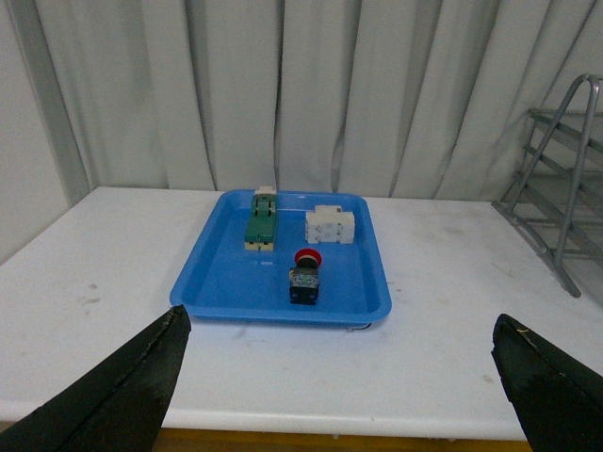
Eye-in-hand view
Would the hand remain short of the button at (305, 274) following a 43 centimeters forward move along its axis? Nope
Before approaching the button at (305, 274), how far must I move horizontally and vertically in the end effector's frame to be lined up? Left: 0.3 centimeters / down: 21.6 centimeters
